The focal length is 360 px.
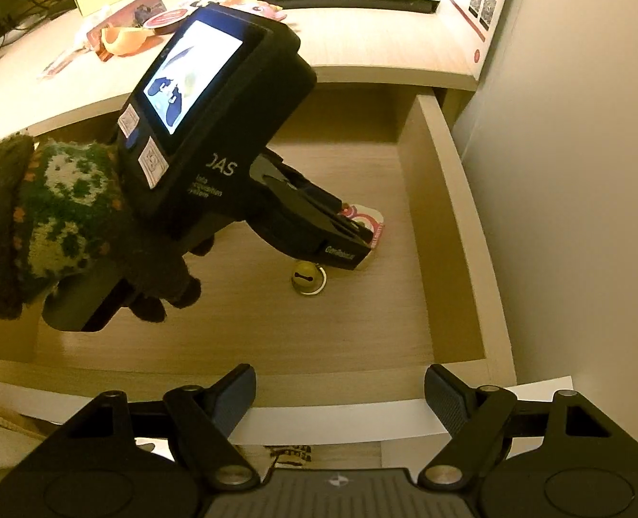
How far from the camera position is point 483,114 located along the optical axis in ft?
0.820

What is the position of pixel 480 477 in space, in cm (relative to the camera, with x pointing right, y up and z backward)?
(3.0, -4.1, -5.3)

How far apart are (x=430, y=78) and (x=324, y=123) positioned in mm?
152

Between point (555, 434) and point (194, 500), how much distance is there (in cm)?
7.4

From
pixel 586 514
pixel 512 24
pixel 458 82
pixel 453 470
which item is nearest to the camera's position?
pixel 586 514

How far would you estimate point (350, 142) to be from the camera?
36.7cm

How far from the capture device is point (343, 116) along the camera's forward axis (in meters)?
0.385

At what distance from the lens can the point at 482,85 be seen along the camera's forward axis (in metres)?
0.244

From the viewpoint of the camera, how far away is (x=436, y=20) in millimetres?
298

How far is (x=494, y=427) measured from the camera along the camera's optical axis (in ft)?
0.224

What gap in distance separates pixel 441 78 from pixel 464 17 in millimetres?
71

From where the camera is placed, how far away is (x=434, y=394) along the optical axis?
113 mm

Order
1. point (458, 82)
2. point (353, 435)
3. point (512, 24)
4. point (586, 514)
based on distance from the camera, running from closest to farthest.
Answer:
point (586, 514), point (353, 435), point (512, 24), point (458, 82)

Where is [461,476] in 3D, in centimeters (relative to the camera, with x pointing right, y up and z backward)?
(2.6, -3.9, -5.2)

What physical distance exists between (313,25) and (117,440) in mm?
346

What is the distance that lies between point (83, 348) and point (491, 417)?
330 mm

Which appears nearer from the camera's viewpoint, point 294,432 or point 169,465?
point 169,465

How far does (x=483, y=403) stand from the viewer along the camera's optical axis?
81 mm

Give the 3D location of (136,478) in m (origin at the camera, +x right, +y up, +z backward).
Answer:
(-0.034, -0.038, -0.049)

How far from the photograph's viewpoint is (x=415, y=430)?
118mm

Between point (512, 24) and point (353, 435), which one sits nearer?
point (353, 435)

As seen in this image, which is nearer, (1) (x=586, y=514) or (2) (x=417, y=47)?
(1) (x=586, y=514)

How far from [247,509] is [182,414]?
0.129ft
